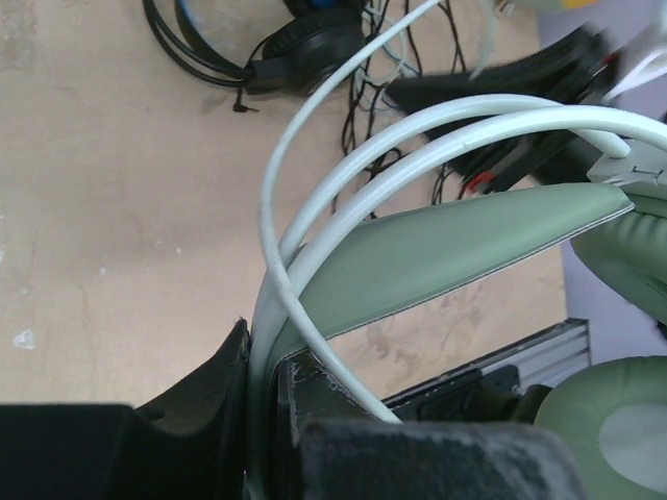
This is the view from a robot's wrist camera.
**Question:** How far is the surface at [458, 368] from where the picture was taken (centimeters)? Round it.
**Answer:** Estimated at 65 cm.

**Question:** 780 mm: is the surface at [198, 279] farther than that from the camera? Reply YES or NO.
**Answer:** NO

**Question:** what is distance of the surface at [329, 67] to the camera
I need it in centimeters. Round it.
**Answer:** Around 42 cm.

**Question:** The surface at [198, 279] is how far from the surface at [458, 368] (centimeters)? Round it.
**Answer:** 40 cm or so.

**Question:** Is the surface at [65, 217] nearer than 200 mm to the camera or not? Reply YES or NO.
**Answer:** NO

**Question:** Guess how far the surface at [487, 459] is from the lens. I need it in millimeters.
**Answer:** About 33 mm from the camera.

